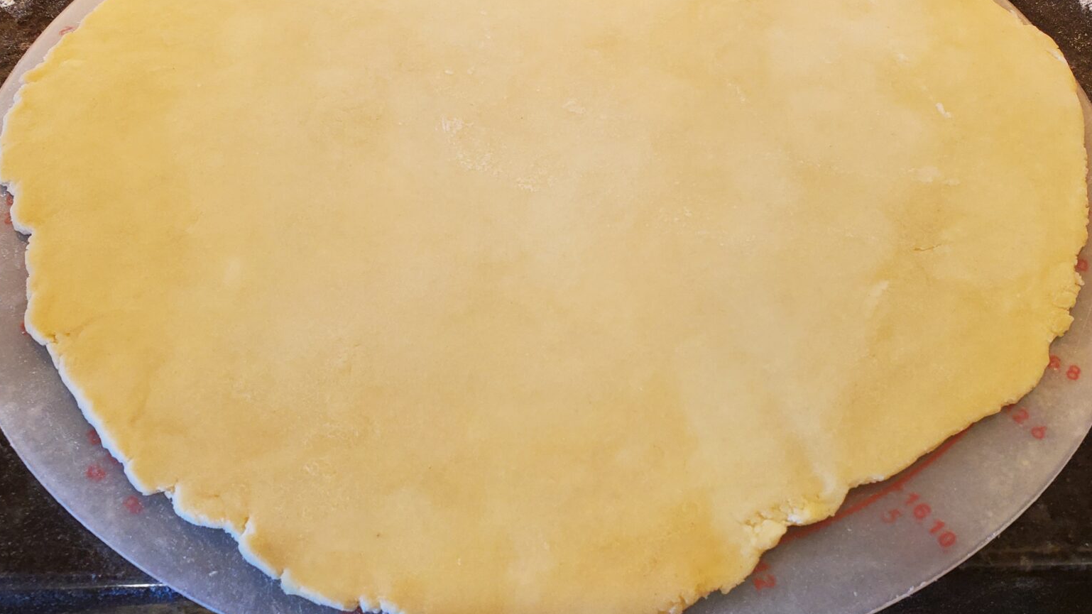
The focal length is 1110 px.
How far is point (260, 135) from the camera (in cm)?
38.7
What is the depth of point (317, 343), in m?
0.34
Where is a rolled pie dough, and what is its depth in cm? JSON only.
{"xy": [538, 238], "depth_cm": 36.7}
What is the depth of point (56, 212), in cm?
36.4
